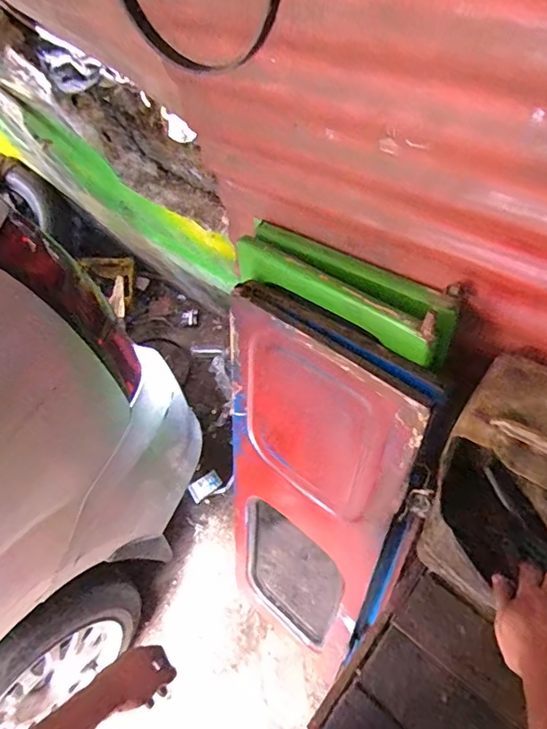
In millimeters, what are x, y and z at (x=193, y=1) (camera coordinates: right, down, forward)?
(-90, -408, 566)

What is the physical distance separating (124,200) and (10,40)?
559mm

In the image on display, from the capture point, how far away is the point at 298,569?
1692 millimetres

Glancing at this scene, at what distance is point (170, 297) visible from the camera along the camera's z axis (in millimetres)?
2083

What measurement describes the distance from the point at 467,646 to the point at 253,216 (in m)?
0.737

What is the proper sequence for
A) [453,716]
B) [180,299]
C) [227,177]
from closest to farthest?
[453,716] < [227,177] < [180,299]

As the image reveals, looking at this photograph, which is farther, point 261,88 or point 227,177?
point 227,177

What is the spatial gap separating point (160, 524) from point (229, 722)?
0.557 m

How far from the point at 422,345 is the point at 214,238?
811mm

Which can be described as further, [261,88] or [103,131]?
[103,131]

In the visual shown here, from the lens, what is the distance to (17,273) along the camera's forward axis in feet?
2.732

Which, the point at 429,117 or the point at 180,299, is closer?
the point at 429,117

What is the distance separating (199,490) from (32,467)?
800mm

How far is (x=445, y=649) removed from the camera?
0.727 metres

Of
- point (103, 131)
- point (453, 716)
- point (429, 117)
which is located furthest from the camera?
point (103, 131)

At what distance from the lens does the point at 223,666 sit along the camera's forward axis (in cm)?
139.9

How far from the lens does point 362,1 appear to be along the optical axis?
1.523 ft

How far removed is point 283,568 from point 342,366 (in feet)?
3.950

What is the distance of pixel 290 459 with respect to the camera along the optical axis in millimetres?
909

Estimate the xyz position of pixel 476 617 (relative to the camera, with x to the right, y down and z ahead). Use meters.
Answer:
(0.293, 0.365, 0.725)

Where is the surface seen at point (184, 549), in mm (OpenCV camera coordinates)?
(-282, 588, 1596)

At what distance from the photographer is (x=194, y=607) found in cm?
151.6

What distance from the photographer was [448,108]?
0.496 m
